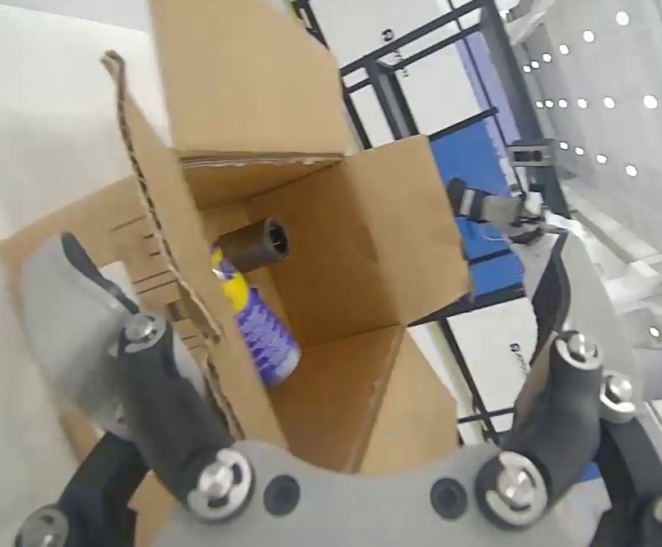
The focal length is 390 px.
Prompt: The point at (627, 61) to the point at (288, 11), how far (m)?
Response: 5.60m

Prompt: Need the farther of the point at (627, 61) and the point at (281, 8) from the camera.
Response: the point at (627, 61)

Prompt: From where this photo was taken, how far away is the point at (654, 81) (m)?
Response: 4.93m

Prompt: quick q: the point at (481, 347) under 2m from the cam? Reply YES or NO.
Response: NO

Prompt: Check if the point at (539, 472) is closer to camera than the point at (288, 11). Reply YES or NO.
Response: YES

Prompt: Please report the distance between the lens and the point at (619, 28). (in m)
Response: 4.98m

